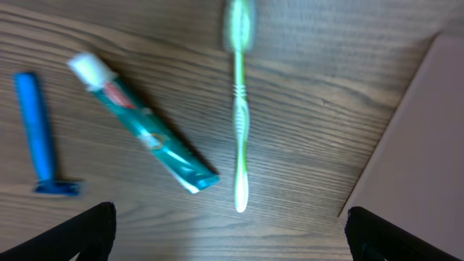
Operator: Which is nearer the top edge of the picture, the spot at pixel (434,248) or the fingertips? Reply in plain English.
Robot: The fingertips are closer to the top edge than the spot at pixel (434,248).
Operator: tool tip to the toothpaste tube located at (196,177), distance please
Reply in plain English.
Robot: roughly 12.1 centimeters
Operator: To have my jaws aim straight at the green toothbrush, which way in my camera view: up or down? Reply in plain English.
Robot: Go up to aim at the green toothbrush.
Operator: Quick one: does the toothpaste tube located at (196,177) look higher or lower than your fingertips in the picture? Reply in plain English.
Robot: The toothpaste tube located at (196,177) is higher in the picture.
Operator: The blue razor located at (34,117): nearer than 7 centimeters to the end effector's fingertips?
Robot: No
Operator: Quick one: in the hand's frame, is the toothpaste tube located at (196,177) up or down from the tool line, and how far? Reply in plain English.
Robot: Move 5.8 centimeters down.
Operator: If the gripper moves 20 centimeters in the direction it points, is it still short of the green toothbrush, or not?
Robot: No
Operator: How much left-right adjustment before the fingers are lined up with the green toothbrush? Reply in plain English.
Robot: 0.8 centimeters right, approximately.
